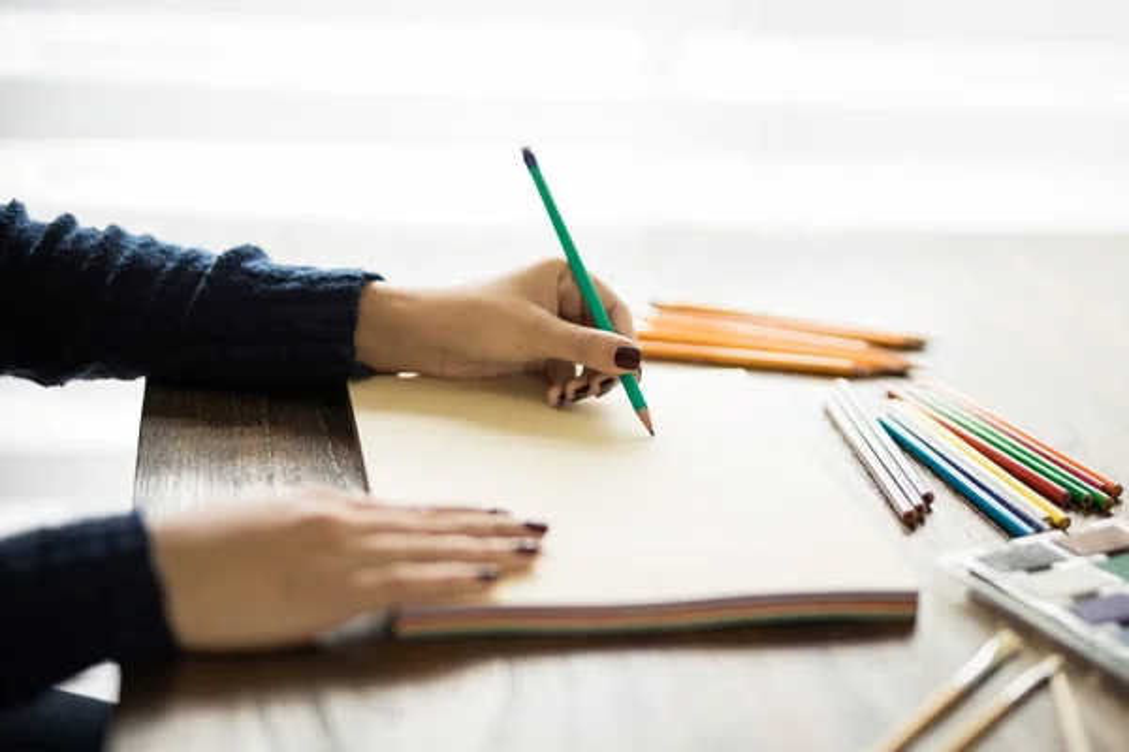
Tell me the actual length of the green pencil at (586, 284). Answer: Around 0.156 m, longest side.
depth from camera for the red pencil at (1033, 444) Answer: 1.132 m.
What would you say the width of the red pencil at (1033, 444) is? Answer: I'd put it at 0.006 m.
width check, the blue pencil at (956, 480) vs 0.02 m: is it wider
True or false? Answer: false
